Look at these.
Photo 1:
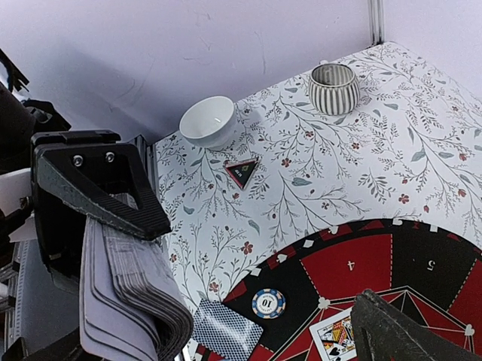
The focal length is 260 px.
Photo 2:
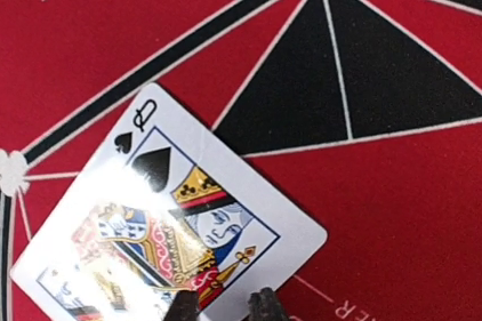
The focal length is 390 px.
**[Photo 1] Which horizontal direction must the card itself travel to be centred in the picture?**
left

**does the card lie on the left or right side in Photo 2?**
left

